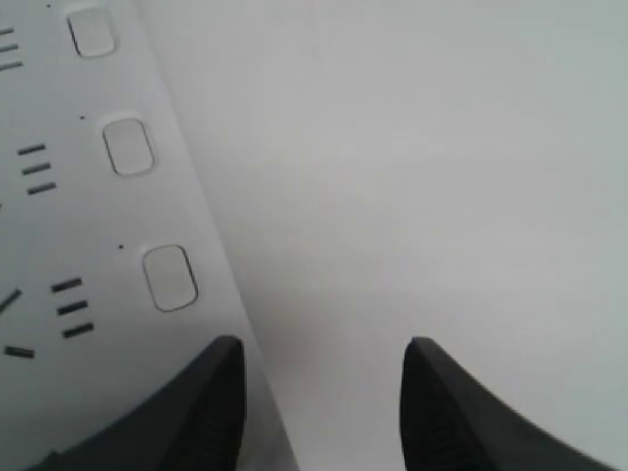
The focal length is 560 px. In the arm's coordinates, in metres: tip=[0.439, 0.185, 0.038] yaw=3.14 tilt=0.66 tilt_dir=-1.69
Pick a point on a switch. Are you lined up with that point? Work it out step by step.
Switch: pixel (171, 279)
Where the gripper would land, going straight down: (302, 410)
Gap right in the picture ≈ -0.038 m
Gap up in the picture ≈ 0.032 m
Picture right, in the arm's axes = (cos(yaw), sin(yaw)) = (cos(3.14), sin(3.14)) = (-1.000, 0.002)
Picture up, in the arm's axes = (-sin(yaw), cos(yaw)) = (-0.002, -1.000)
Move = gap right * picture right + gap up * picture up = -0.038 * (-1.000, 0.002) + 0.032 * (-0.002, -1.000) = (0.038, -0.032) m
New position = tip + move = (0.439, 0.185) + (0.038, -0.032) = (0.477, 0.153) m
Length of the move = sqrt(0.038^2 + (-0.032)^2) = 0.050 m
Lined up (within 0.02 m)? 0.050 >= 0.02, so no
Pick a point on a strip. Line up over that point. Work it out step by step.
Strip: pixel (16, 295)
Where the gripper would land, going straight down: (302, 410)
Gap right in the picture ≈ -0.074 m
Gap up in the picture ≈ 0.026 m
Picture right, in the arm's axes = (cos(yaw), sin(yaw)) = (cos(3.14), sin(3.14)) = (-1.000, 0.002)
Picture up, in the arm's axes = (-sin(yaw), cos(yaw)) = (-0.002, -1.000)
Move = gap right * picture right + gap up * picture up = -0.074 * (-1.000, 0.002) + 0.026 * (-0.002, -1.000) = (0.074, -0.026) m
New position = tip + move = (0.439, 0.185) + (0.074, -0.026) = (0.513, 0.159) m
Length of the move = sqrt(0.074^2 + (-0.026)^2) = 0.078 m
Already lined up (within 0.02 m)? 0.078 >= 0.02, so no
